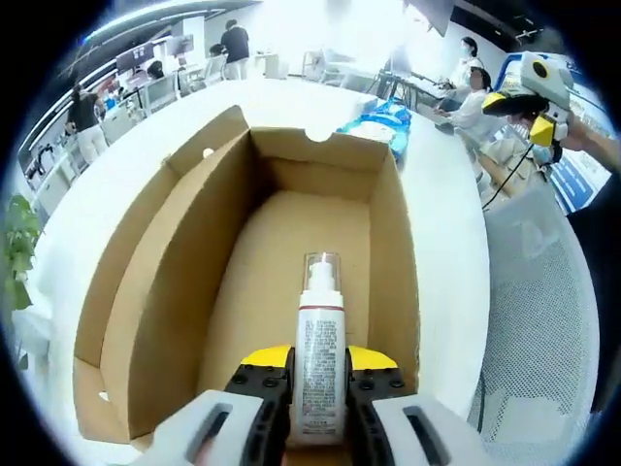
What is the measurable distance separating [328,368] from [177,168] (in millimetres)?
313

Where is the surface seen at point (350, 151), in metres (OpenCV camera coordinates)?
(0.033, -0.105, 0.195)

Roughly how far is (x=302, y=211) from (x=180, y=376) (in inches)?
8.62

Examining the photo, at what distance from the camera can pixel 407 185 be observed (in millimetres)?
298

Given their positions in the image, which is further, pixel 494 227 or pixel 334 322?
pixel 494 227

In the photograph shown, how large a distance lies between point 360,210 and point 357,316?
0.434ft

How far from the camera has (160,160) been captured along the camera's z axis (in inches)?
11.73

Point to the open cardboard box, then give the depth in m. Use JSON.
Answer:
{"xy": [165, 291], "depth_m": 0.112}

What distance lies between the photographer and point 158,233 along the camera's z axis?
140mm

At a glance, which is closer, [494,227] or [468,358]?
[468,358]

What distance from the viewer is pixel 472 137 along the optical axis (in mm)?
1038

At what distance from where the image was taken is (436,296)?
0.667 ft

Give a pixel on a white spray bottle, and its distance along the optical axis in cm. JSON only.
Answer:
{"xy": [322, 355], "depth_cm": 9.5}

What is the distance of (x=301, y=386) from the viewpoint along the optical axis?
8.4 cm

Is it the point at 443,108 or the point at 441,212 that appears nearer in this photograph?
the point at 441,212

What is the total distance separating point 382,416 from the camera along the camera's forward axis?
0.045 m

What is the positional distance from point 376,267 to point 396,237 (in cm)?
4.6

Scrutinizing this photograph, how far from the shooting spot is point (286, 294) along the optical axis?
189 mm

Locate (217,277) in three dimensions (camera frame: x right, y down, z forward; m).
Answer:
(-0.100, 0.025, 0.183)
